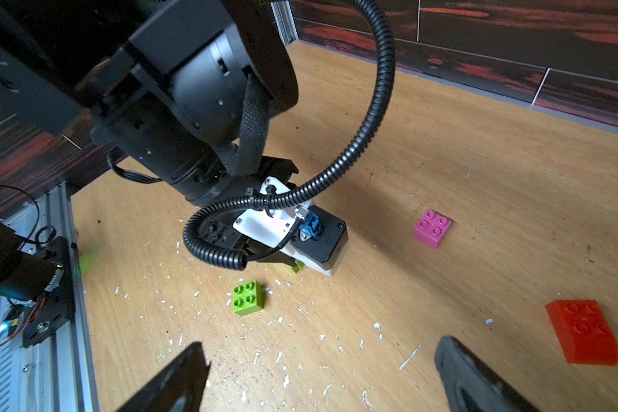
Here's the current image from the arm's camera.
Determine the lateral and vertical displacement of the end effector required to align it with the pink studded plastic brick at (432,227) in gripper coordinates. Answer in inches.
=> The gripper should go 5.5 in to the right and 2.2 in down.
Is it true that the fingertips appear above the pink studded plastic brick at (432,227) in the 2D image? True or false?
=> False.
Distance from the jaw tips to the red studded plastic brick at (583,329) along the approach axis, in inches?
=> Something like 3.3 in.
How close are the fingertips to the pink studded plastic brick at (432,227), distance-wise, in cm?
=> Looks like 24.6 cm.
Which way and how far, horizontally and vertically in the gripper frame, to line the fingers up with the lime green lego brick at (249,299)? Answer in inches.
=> The alignment correction needed for the lime green lego brick at (249,299) in the gripper's own frame is 3.3 in to the left and 5.4 in down.
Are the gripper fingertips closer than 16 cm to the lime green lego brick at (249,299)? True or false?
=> false
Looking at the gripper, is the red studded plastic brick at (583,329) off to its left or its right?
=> Looks like right.
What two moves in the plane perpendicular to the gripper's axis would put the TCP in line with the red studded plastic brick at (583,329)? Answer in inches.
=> The alignment correction needed for the red studded plastic brick at (583,329) in the gripper's frame is 9.1 in to the right and 3.5 in down.
